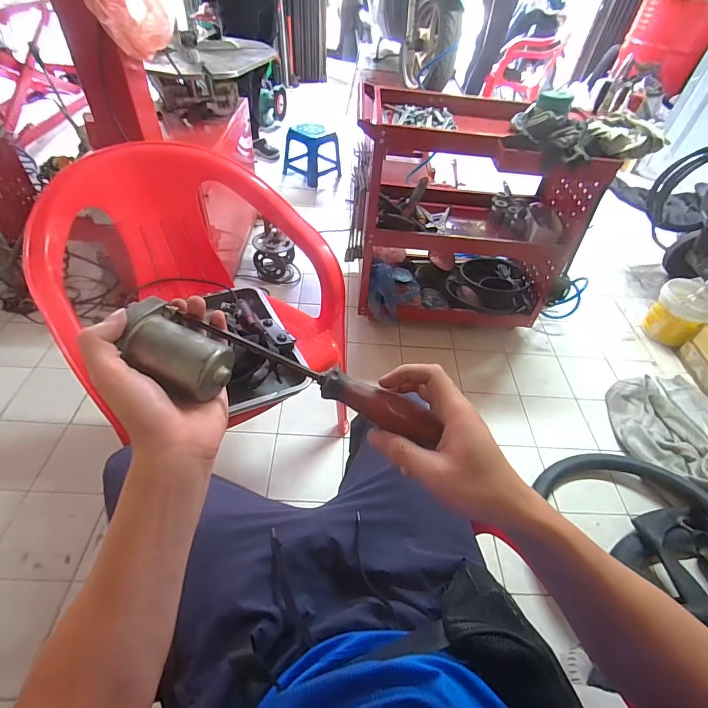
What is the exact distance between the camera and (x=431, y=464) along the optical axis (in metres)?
0.293

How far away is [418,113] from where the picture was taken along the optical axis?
3.726ft

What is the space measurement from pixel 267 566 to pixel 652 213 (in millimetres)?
1977

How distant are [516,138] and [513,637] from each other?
101.3 centimetres

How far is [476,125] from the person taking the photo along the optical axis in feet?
4.024

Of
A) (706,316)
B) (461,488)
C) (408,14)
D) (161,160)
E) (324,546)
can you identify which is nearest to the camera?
(461,488)

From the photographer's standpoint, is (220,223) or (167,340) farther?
(220,223)

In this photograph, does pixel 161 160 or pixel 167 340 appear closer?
pixel 167 340

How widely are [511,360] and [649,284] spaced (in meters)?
0.942

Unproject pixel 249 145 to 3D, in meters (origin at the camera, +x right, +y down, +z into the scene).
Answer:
(-0.417, -0.834, 1.577)

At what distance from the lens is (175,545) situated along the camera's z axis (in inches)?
11.46

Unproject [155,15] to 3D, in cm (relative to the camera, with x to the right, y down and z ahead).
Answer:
(-42.8, -73.2, 85.2)

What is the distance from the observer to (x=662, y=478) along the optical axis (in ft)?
3.549

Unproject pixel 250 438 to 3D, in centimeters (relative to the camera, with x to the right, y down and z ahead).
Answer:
(-29.9, 24.5, 113.7)

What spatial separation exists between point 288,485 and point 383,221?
2.701 ft

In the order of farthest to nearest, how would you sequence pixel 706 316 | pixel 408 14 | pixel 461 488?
1. pixel 408 14
2. pixel 706 316
3. pixel 461 488

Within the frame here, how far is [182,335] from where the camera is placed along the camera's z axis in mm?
309

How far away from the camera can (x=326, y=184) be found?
2150 mm

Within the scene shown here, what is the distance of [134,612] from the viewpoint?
0.277 m

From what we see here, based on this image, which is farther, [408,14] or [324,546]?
[408,14]

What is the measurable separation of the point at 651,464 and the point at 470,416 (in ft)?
3.728

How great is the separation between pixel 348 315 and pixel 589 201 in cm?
85.3

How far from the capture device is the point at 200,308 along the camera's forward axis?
330mm
